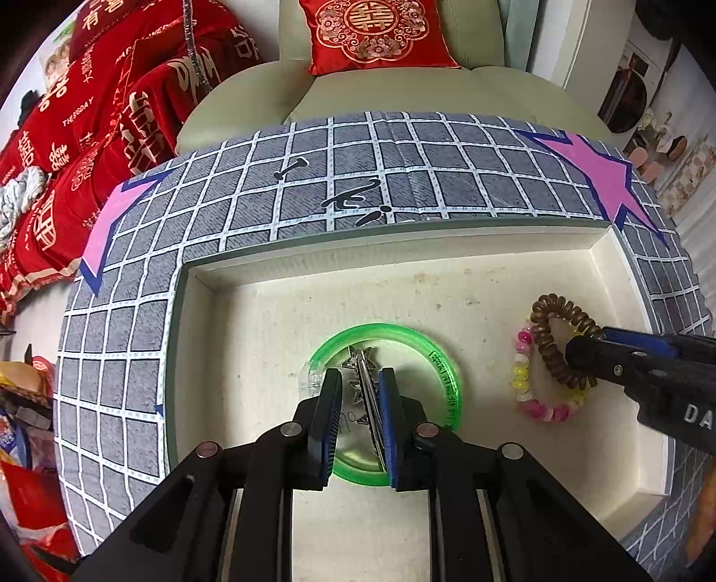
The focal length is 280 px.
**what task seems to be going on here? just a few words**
picking up a silver hair clip

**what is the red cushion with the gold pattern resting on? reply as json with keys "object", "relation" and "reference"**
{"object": "red cushion", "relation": "on", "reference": "pale green sofa"}

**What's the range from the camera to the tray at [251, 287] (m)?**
roughly 0.157 metres

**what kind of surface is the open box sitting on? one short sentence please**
it's on a table covered with a grey and white checked cloth that has pink stars on it.

